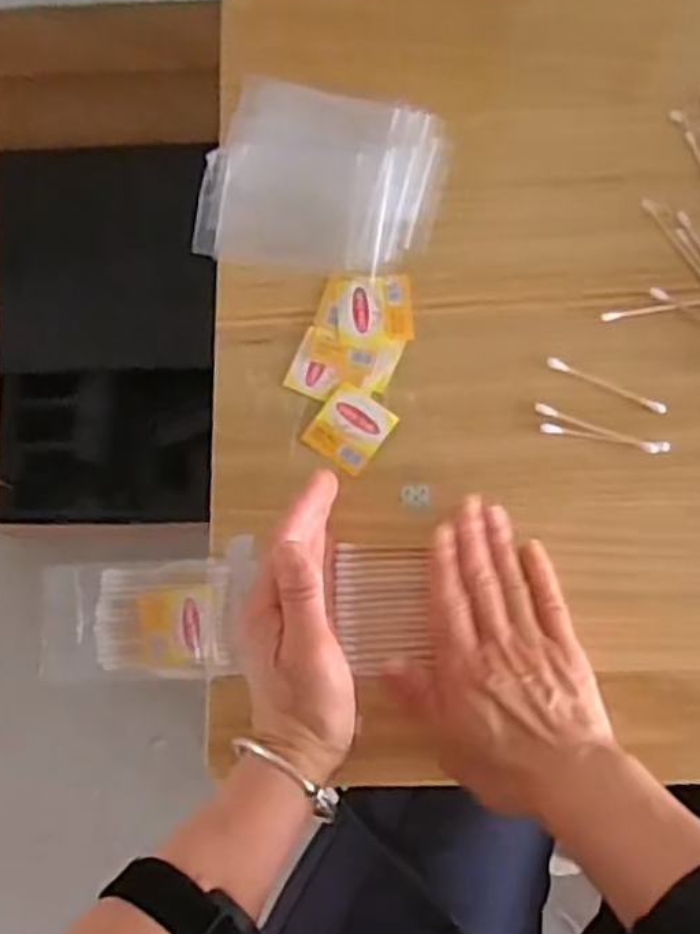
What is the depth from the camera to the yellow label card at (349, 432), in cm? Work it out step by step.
Opposite edges: (375, 397), (327, 460)
Physical size across the view: about 4.7 cm
Size in pixels = sqrt((375 - 327)^2 + (460 - 397)^2) = 79 px
Focal length: about 860 px
Distance from the camera = focal length * physical size / size in pixels = 860 * 4.7 / 79 = 51.2 cm
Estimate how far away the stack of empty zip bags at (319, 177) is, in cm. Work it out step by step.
Opposite edges: (203, 177), (444, 177)
Physical size across the view: about 14.9 cm
Size in pixels = 444 - 203 = 241 px
Distance from the camera = focal length * physical size / size in pixels = 860 * 14.9 / 241 = 53.2 cm
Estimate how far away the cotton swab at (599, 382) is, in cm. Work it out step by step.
Opposite edges: (545, 360), (668, 412)
Physical size across the view: about 7.9 cm
Size in pixels = sqrt((668 - 545)^2 + (412 - 360)^2) = 134 px
Distance from the camera = focal length * physical size / size in pixels = 860 * 7.9 / 134 = 50.7 cm
